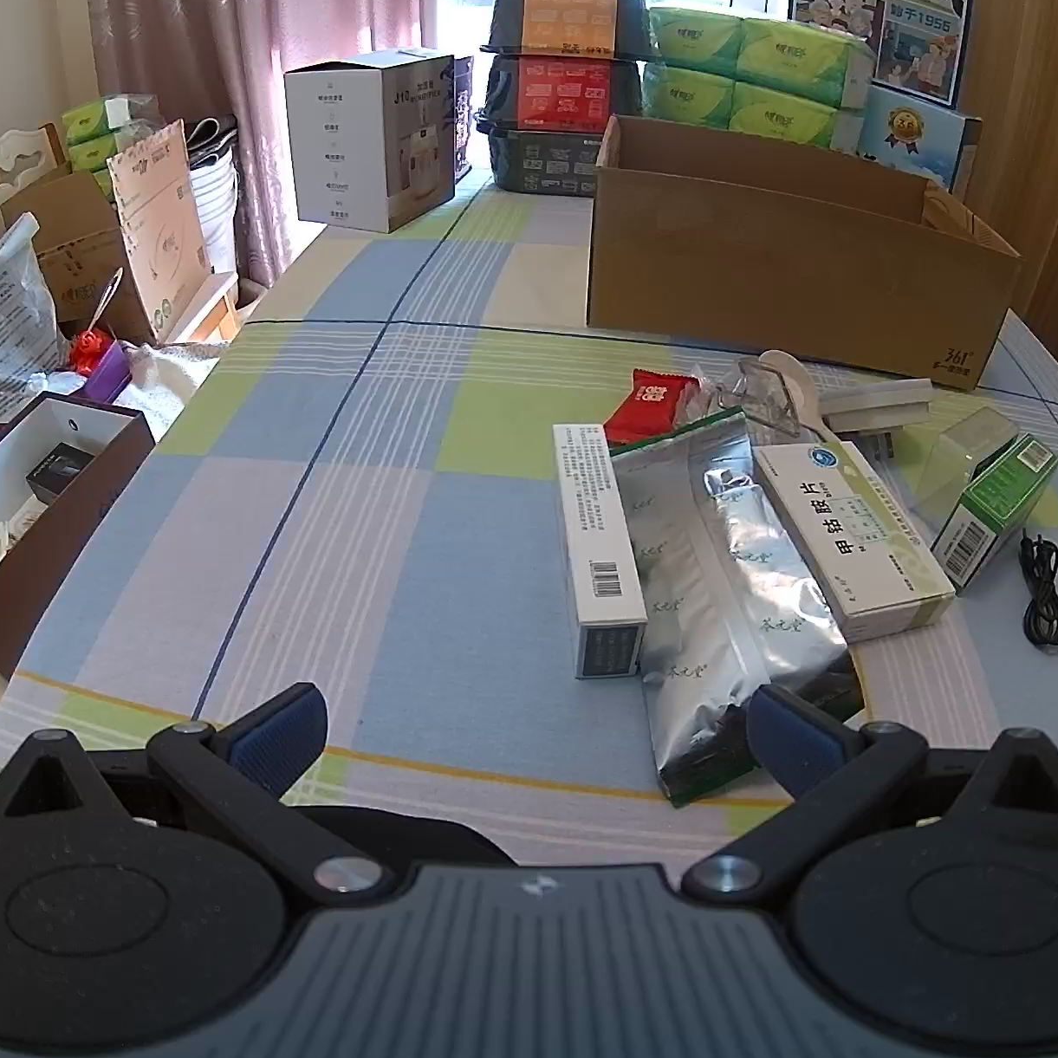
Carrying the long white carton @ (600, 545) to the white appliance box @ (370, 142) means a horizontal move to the left in the frame.
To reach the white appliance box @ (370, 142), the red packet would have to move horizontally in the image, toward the left.
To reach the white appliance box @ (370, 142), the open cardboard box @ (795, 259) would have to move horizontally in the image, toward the left.
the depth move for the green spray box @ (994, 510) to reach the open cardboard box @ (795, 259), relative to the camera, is farther
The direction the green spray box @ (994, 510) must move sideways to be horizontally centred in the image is left.
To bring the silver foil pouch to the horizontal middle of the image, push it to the left.
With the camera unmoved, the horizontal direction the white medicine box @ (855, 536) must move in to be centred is left.
